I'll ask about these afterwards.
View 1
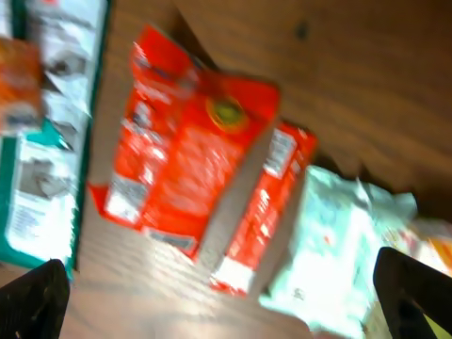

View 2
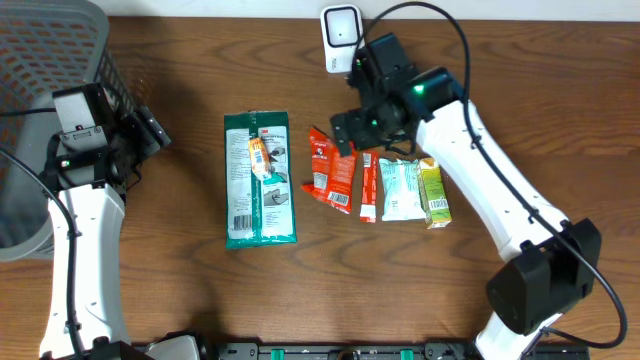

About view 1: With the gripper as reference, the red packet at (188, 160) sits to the left.
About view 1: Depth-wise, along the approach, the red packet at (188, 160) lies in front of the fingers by 13 centimeters.
